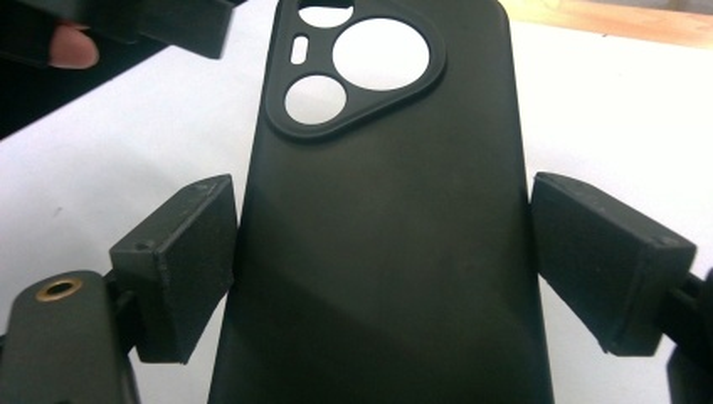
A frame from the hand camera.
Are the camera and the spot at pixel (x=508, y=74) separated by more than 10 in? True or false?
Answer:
false
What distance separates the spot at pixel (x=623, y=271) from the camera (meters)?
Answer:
0.066
